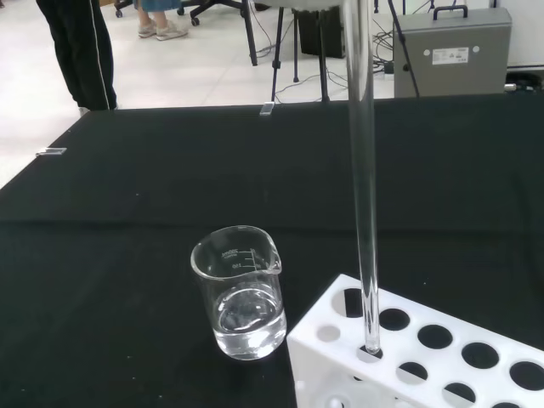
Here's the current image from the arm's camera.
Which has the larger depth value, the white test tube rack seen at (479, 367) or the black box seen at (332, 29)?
The black box
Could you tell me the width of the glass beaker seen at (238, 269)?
Approximately 6 centimeters
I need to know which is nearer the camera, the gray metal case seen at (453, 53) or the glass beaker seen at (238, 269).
The glass beaker
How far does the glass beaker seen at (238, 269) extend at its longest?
Approximately 11 centimeters
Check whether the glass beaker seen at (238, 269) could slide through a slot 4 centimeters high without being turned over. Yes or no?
No
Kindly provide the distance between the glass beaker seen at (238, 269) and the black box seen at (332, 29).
Approximately 278 centimeters
